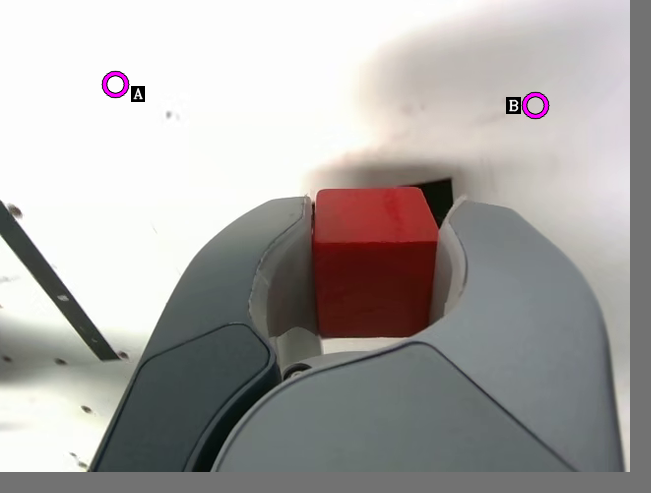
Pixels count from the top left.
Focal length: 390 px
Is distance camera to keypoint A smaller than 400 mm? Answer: yes
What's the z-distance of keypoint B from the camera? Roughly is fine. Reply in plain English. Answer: From the lens, keypoint B is about 175 mm away.
